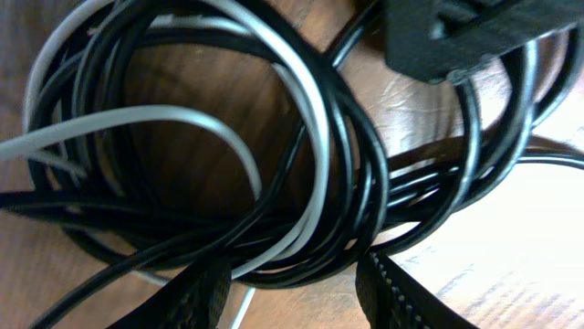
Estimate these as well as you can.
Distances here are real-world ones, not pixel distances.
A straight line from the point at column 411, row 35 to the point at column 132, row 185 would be nine centimetres long.
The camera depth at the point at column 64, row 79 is nine centimetres.
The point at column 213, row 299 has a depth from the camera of nine centimetres.
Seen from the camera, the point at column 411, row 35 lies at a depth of six centimetres.
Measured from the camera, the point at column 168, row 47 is nine centimetres away.
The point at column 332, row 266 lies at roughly ten centimetres from the camera.
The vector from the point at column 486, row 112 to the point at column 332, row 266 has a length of seven centimetres.
